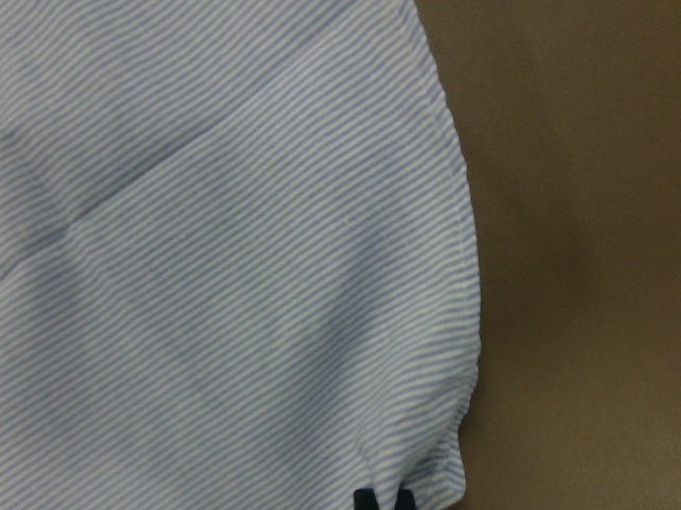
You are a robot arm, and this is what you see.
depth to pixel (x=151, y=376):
0.161 meters
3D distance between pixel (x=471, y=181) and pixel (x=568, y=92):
0.043 meters
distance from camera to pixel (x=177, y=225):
0.159 meters
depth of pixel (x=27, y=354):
0.156 meters
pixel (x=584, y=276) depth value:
0.161 meters
